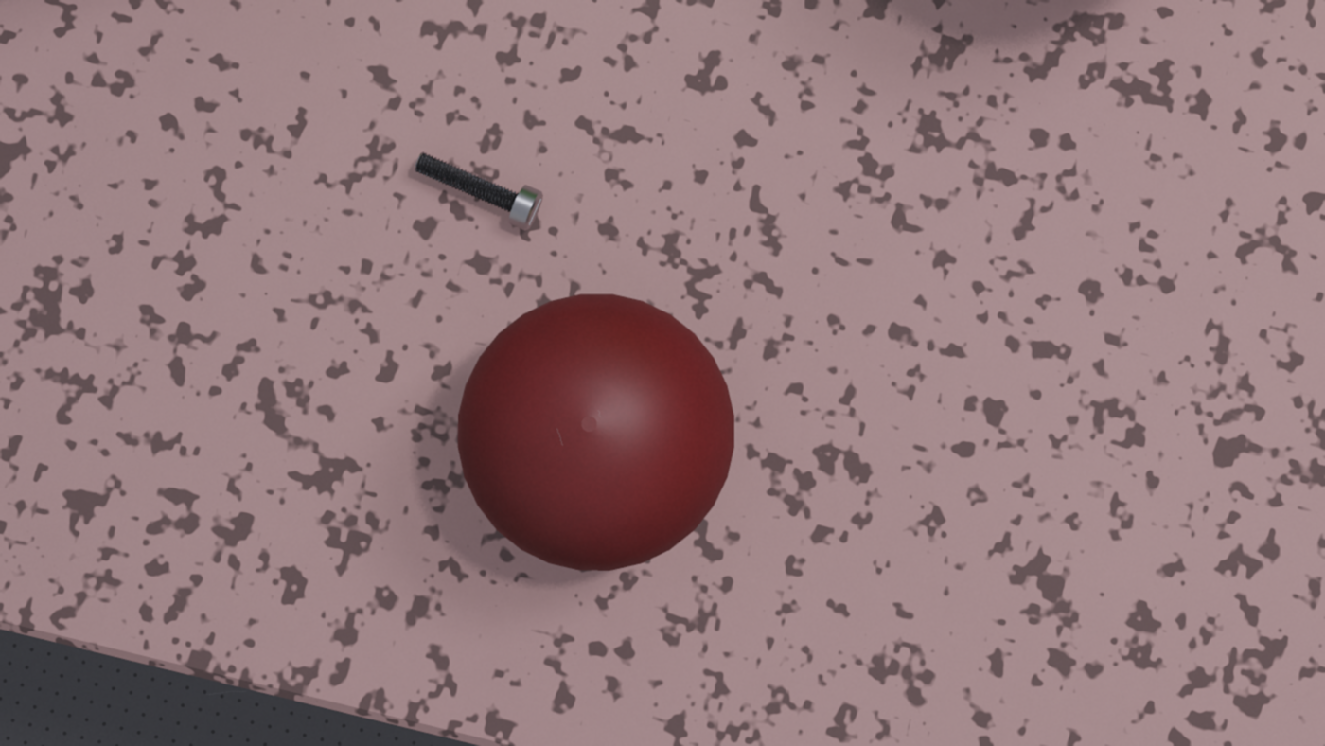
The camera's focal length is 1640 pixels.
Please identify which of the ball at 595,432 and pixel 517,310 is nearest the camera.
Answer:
ball at 595,432
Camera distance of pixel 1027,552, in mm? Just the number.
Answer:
362
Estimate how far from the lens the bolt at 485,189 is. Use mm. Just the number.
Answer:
363
